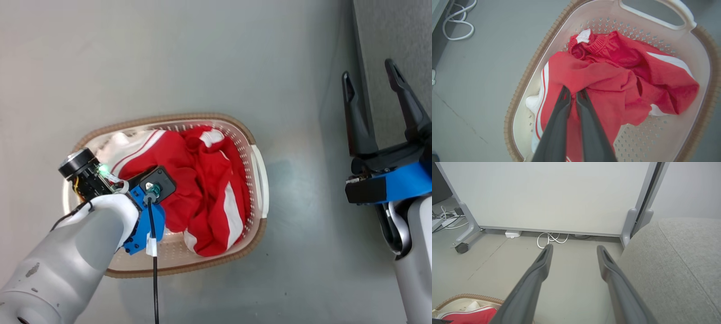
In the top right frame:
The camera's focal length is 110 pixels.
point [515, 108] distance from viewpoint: 7.1 inches.
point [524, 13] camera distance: 13.9 inches.
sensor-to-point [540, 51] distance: 7.0 inches.
